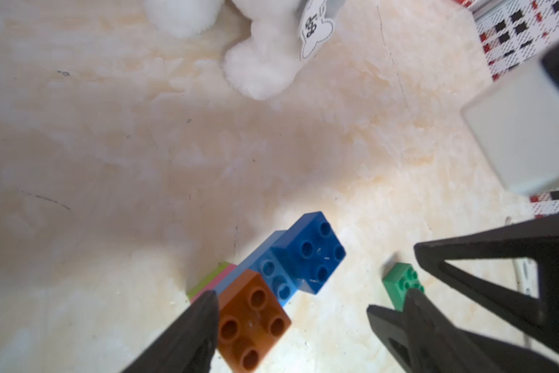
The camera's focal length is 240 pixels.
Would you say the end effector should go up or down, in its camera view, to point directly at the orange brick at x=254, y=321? down
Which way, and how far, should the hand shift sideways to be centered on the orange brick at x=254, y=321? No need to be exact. 0.03m left
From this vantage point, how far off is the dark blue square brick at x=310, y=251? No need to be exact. about 0.13m
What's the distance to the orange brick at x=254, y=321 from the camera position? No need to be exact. about 0.11m
